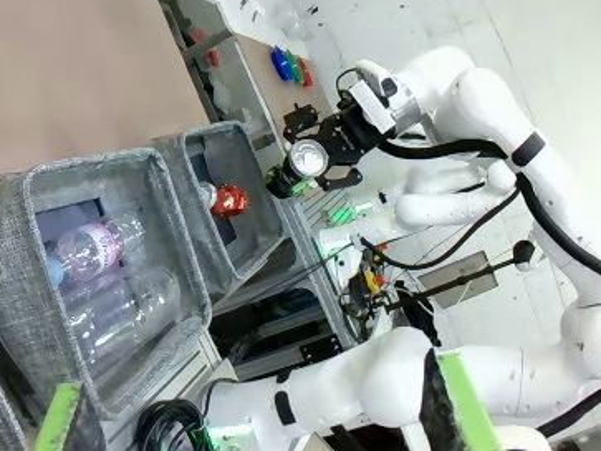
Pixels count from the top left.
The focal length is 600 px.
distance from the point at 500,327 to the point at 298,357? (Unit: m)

1.84 meters

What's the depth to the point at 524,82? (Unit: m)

3.32 meters

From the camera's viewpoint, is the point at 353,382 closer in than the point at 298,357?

yep

